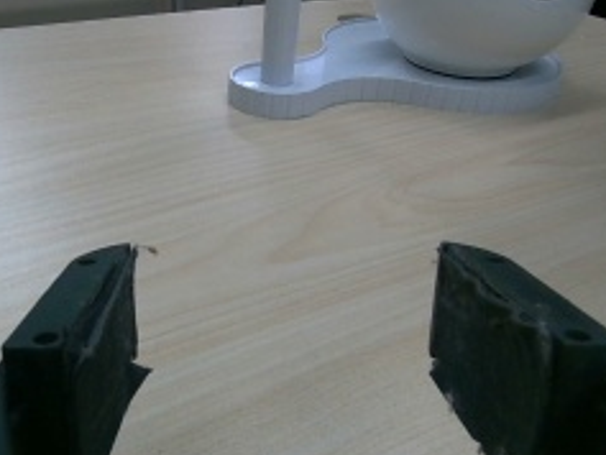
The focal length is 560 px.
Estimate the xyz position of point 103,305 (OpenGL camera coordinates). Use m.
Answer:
(-0.030, -0.012, -0.080)

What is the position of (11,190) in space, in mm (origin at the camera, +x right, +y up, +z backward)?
(-129, 17, -234)

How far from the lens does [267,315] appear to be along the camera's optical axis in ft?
0.621

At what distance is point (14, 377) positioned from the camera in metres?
0.065

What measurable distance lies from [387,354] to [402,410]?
0.022m

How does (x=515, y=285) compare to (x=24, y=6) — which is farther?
(x=24, y=6)

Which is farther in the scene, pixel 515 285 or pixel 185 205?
pixel 185 205

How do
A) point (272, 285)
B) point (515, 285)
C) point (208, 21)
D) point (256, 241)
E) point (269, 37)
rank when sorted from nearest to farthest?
point (515, 285) → point (272, 285) → point (256, 241) → point (269, 37) → point (208, 21)

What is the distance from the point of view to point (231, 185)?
258mm

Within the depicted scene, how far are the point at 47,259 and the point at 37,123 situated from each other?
125 mm

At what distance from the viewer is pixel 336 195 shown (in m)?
0.261

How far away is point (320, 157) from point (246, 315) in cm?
12.7

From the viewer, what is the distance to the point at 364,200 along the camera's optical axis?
0.261 m

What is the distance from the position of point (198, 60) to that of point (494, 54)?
0.651 feet

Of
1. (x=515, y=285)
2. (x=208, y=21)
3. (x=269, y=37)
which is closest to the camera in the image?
(x=515, y=285)

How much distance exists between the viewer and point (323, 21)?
1.700 ft

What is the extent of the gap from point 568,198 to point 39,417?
0.274 m

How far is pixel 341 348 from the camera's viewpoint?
18.1cm

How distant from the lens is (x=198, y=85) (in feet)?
1.181

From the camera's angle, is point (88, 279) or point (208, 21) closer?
point (88, 279)

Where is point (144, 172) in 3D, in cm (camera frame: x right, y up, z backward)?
(-7.6, 2.6, -25.9)

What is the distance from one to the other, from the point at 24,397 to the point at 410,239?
0.191 meters

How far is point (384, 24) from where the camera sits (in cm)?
37.0
